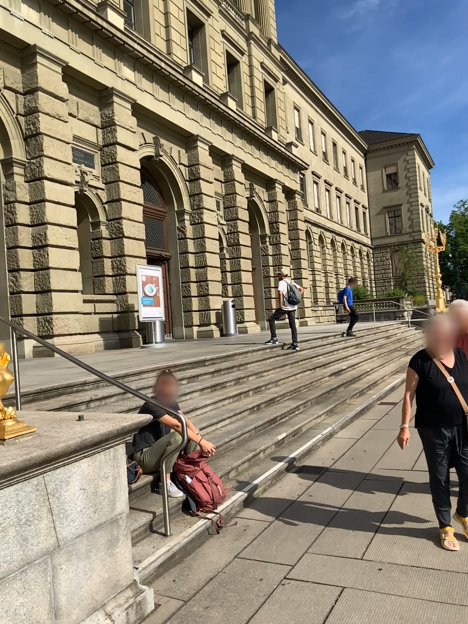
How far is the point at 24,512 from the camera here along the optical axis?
2406mm

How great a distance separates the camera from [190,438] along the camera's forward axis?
441 centimetres

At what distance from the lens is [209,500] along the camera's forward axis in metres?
4.32

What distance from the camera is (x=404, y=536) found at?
3742mm

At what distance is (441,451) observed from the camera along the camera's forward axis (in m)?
3.60

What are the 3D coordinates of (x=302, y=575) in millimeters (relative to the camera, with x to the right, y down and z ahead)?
(436, 1701, 3270)

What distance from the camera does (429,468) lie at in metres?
3.68

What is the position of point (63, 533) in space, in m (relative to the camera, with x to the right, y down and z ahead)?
(-0.85, 1.15, 2.61)

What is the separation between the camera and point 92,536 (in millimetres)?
2791

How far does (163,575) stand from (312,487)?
70.3 inches

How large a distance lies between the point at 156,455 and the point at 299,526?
1277mm

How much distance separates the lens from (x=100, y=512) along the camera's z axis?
112 inches

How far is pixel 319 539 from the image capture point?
12.5 ft

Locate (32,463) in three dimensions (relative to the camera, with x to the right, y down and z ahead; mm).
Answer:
(-919, 721, 2371)
